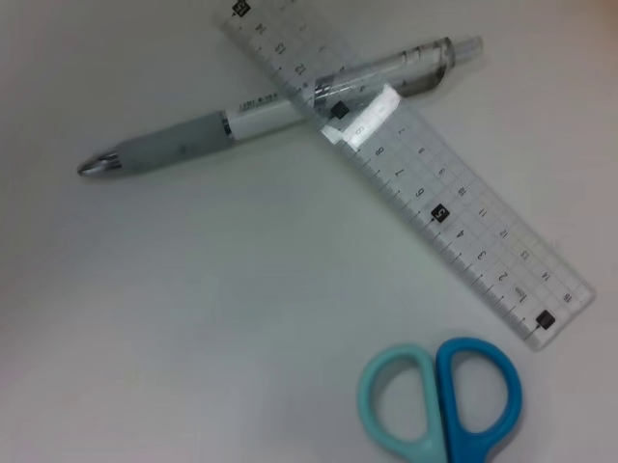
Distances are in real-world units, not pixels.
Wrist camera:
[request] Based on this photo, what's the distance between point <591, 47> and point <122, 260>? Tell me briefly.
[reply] The distance of point <591, 47> from point <122, 260> is about 0.186 m.
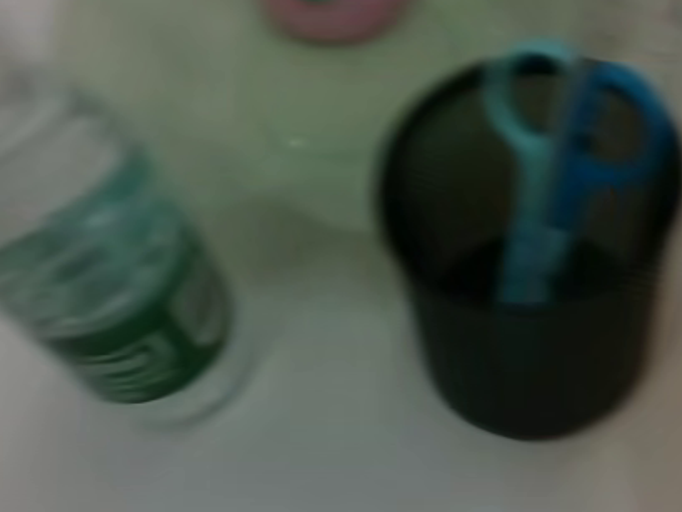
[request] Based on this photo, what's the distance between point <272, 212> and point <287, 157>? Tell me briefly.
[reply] The distance of point <272, 212> from point <287, 157> is about 0.025 m.
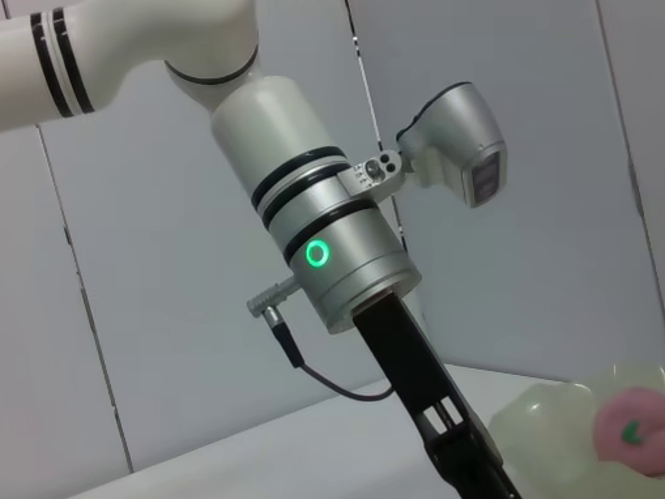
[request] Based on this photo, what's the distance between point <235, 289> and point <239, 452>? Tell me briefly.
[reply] The distance of point <235, 289> from point <239, 452> is about 0.193 m.
